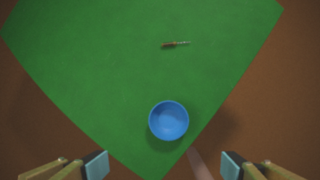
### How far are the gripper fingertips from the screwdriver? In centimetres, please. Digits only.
37.1

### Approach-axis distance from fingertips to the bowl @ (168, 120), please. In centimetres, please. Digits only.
31.2

